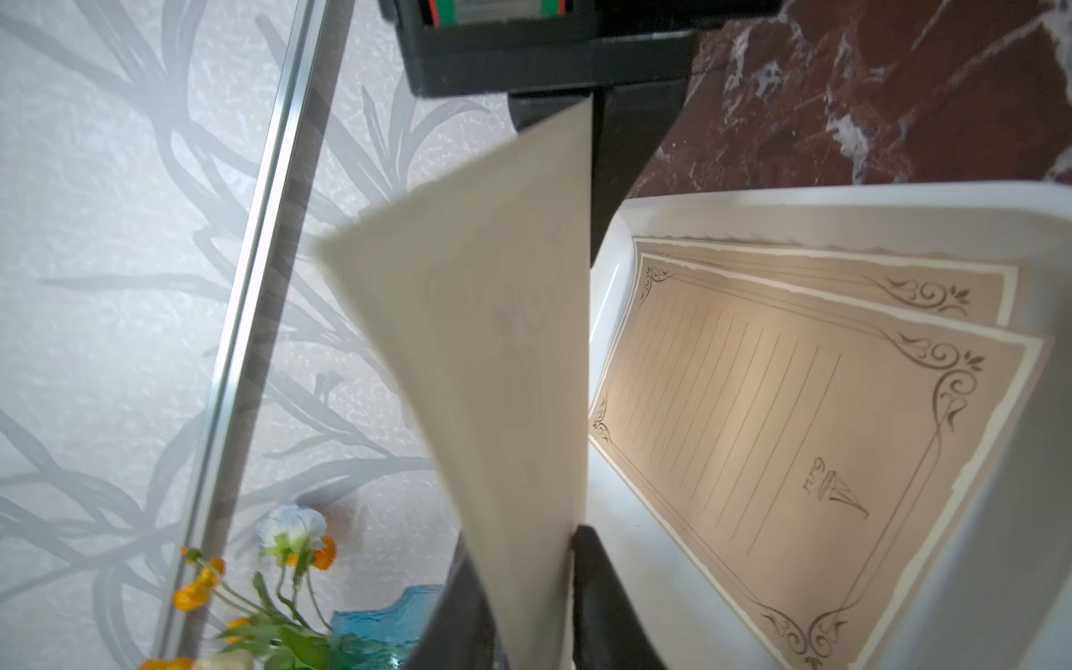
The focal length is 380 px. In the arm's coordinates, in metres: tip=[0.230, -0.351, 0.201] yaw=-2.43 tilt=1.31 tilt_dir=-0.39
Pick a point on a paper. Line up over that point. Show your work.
Paper: at (802, 420)
Spot straight below the gripper: (882, 562)
Error right in the image ≈ -0.011 m
Error up in the image ≈ 0.067 m
Image right, in the arm's axes = (cos(yaw), sin(yaw)) = (cos(-2.43), sin(-2.43)) = (-0.757, -0.653)
Image up, in the arm's axes = (-sin(yaw), cos(yaw)) = (0.653, -0.757)
Move = error right · image right + error up · image up = -0.011 · (-0.757, -0.653) + 0.067 · (0.653, -0.757) = (0.052, -0.044) m
Goal = tip + move = (0.230, -0.351) + (0.052, -0.044) = (0.282, -0.395) m
Distance to move = √(0.052² + (-0.044)²) = 0.068 m
Lined up already (within 0.02 m)? 0.068 ≥ 0.02, so no
